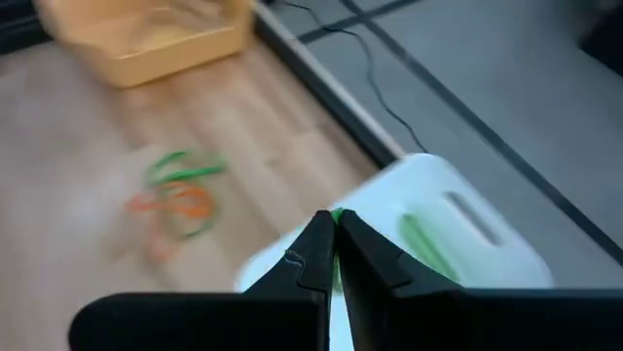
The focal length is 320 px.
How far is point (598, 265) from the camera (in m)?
1.24
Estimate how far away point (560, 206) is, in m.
1.35
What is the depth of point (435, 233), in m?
0.31
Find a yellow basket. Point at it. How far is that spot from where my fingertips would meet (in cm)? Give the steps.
Where the fingertips would meet: pixel (341, 227), depth ≈ 10.9 cm
Yellow basket: pixel (95, 25), depth ≈ 38.4 cm
Ahead = object depth - fingertip depth = 38.4 - 10.9 = 27.5 cm
Right of the fingertips ≈ -27.3 cm
Down from the fingertips ≈ -19.9 cm
Distance = √(ahead² + right² + down²) = √(27.5² + (-27.3)² + (-19.9)²) = 43.6 cm
